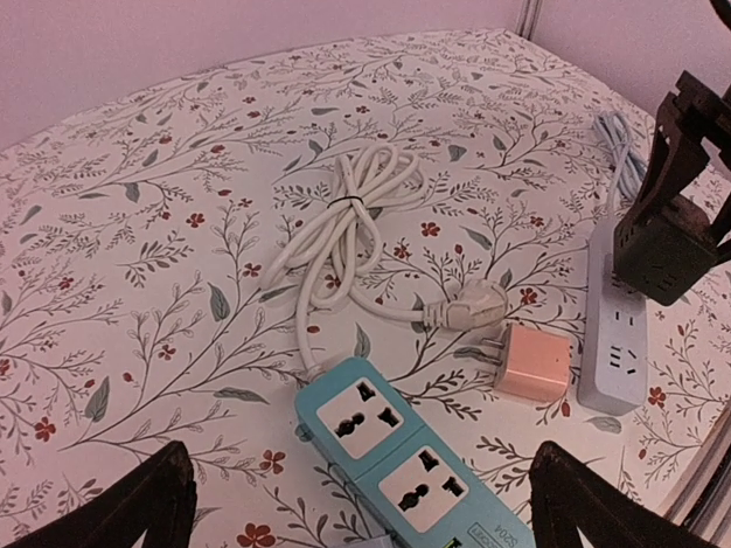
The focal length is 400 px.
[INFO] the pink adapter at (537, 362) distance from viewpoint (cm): 22
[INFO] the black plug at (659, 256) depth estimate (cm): 20
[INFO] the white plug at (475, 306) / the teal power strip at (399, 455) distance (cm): 10
